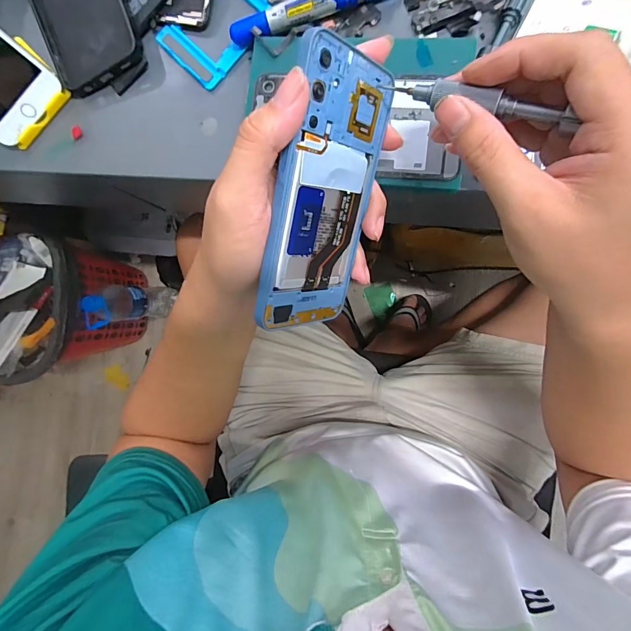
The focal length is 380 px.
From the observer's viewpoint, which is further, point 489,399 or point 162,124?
point 489,399

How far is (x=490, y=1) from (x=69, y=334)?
87.2cm

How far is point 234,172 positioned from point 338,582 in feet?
0.83

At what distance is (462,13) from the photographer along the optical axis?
26.4cm

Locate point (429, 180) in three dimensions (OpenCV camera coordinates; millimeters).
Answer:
(81, -97, 259)

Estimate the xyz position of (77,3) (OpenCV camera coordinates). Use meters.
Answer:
(-0.202, -0.266, 0.309)

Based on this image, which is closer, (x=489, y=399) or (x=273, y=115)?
(x=273, y=115)

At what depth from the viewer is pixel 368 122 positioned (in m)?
0.22

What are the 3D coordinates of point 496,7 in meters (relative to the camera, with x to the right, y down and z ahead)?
(0.133, -0.227, 0.260)

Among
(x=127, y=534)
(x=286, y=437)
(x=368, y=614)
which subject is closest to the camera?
(x=368, y=614)

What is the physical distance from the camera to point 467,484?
15.50 inches

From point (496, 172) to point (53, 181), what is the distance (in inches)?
32.18

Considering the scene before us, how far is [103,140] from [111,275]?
71.2 centimetres

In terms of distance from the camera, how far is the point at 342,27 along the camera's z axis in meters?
0.28

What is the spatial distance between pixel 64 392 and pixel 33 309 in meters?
0.52

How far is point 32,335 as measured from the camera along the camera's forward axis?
0.73 meters

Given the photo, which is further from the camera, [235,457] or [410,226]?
[410,226]

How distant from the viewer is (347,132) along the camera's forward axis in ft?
0.69

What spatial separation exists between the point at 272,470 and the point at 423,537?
0.16m

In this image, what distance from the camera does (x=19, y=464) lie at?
47.39 inches

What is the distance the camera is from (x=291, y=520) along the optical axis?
312 mm

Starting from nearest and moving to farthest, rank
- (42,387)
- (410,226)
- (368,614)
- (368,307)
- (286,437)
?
1. (368,614)
2. (286,437)
3. (410,226)
4. (368,307)
5. (42,387)

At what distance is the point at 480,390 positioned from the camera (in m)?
0.50
